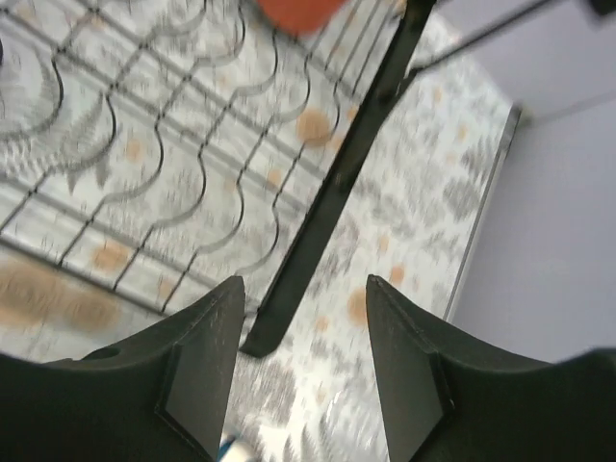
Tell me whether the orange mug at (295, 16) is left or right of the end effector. left
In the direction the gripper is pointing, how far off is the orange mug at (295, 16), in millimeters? 254
